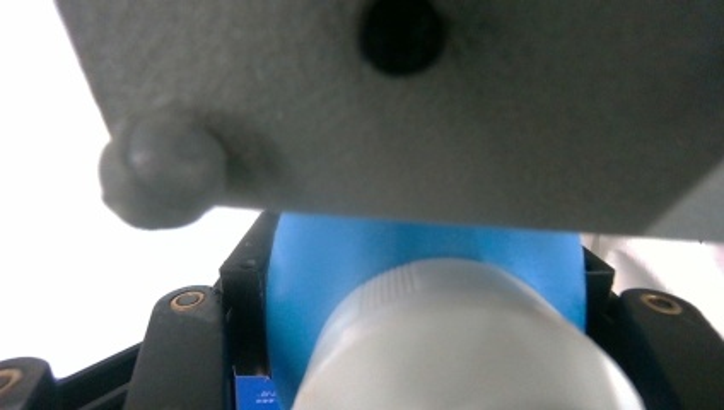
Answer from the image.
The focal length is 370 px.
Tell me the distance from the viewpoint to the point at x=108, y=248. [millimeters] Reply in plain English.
The camera is separated from the point at x=108, y=248 by 305 millimeters.

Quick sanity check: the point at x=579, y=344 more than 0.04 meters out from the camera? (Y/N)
Y

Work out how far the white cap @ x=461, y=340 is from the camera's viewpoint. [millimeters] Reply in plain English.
The white cap @ x=461, y=340 lies at roughly 54 millimeters from the camera.

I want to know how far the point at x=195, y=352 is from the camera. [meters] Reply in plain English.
The point at x=195, y=352 appears at a camera distance of 0.065 meters.

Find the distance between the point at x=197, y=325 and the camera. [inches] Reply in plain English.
The distance between the lens and the point at x=197, y=325 is 2.8 inches.

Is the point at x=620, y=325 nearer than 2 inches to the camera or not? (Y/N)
N

